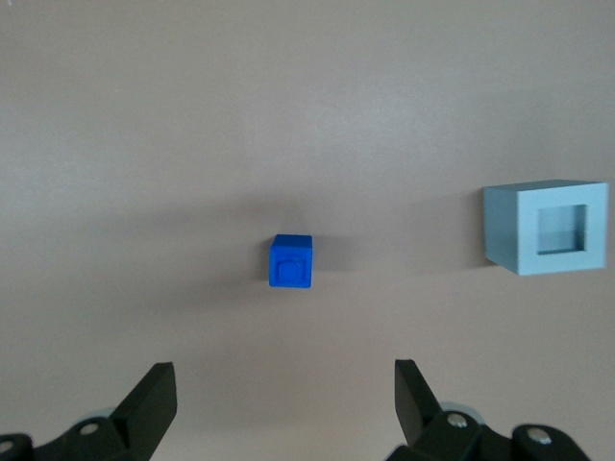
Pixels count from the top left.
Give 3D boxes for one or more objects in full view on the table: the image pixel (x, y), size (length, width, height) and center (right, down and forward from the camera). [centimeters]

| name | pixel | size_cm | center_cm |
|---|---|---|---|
| light blue hollow box | [553, 226] | [9.8, 9.4, 8.0] | [26.1, -1.0, 41.6] |
| blue cube | [291, 255] | [4.9, 4.4, 7.7] | [-1.8, 3.1, 42.8] |

